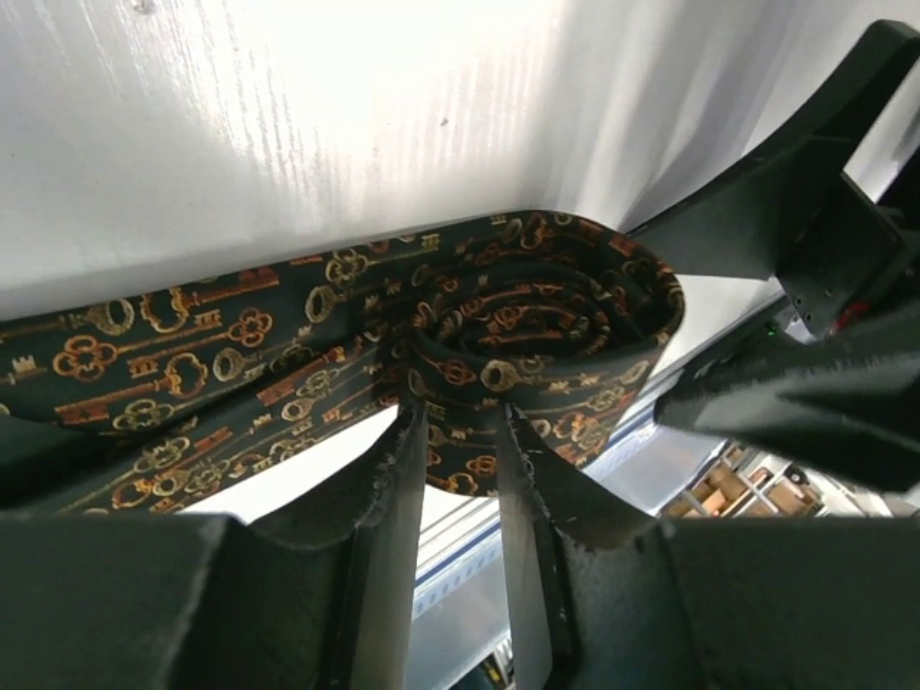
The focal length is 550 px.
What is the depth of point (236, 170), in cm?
11.0
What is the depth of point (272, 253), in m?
0.128
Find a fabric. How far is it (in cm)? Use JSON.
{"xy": [541, 312], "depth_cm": 17.1}
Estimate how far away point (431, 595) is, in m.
0.388
